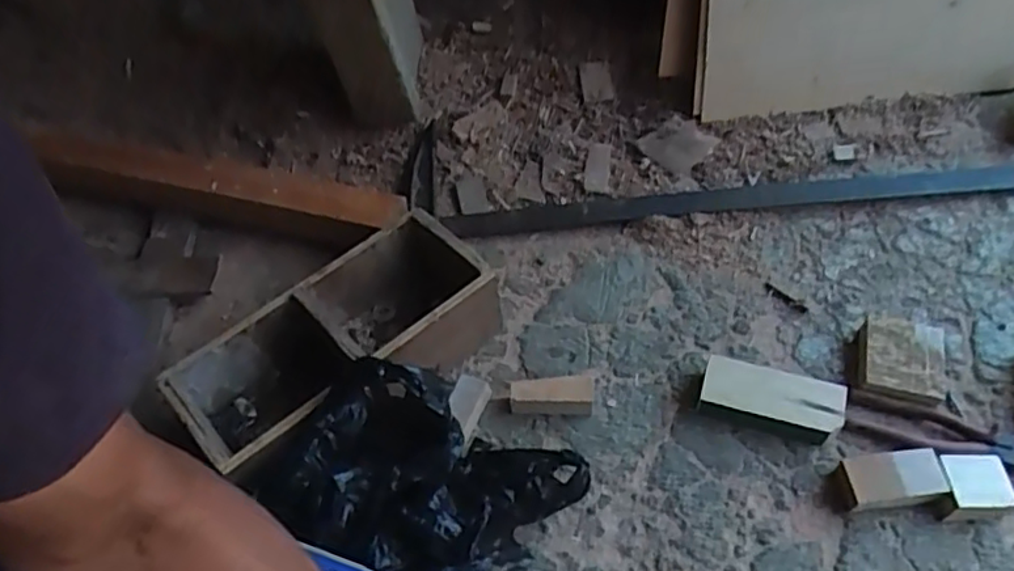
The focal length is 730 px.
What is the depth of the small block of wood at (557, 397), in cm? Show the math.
Opposite edges: (509, 394), (594, 394)
Actual size ≈ 8.2 cm
Size in the image = 594 - 509 = 85 px
Depth = focal length * actual size / size in the image = 730 * 8.2 / 85 = 70.4 cm
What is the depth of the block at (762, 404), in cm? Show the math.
Opposite edges: (701, 383), (845, 419)
Actual size ≈ 14.2 cm
Size in the image = sqrt((845 - 701)^2 + (419 - 383)^2) = 148 px
Depth = focal length * actual size / size in the image = 730 * 14.2 / 148 = 70.0 cm
